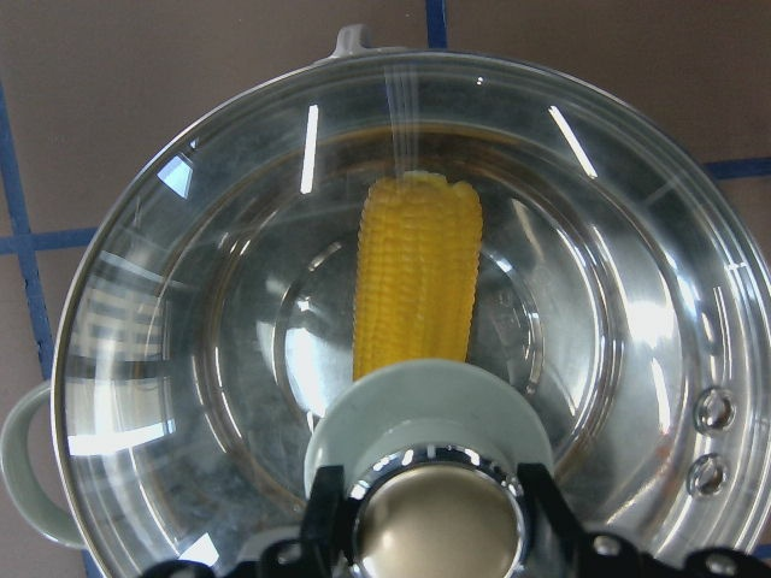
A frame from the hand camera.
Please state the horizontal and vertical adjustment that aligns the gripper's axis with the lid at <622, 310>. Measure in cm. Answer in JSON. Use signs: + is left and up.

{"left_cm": -8.9, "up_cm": 4.2}

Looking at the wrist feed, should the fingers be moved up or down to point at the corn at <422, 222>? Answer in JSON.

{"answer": "up"}

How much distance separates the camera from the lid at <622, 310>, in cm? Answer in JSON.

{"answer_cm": 24.0}

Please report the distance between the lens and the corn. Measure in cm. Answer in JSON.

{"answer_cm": 21.4}

